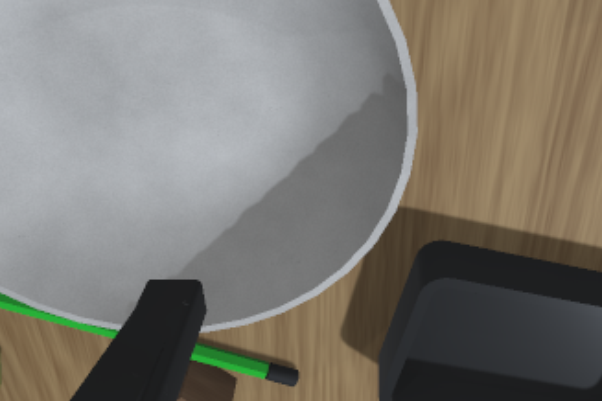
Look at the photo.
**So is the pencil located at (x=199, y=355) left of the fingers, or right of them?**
Left.

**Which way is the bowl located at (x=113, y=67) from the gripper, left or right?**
Left.

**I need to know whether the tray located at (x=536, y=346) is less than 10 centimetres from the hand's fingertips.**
No.

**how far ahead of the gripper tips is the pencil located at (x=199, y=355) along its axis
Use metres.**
0.137 metres.

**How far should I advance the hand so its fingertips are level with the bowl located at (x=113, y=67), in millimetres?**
136 millimetres.

